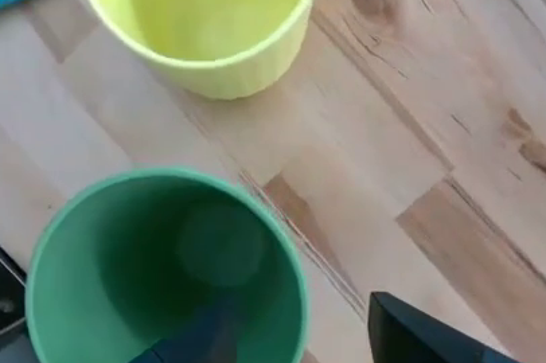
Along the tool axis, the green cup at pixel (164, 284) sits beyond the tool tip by 11.4 centimeters.
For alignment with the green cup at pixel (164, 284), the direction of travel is left.
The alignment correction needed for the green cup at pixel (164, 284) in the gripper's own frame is 6.6 centimeters left and 5.1 centimeters down.
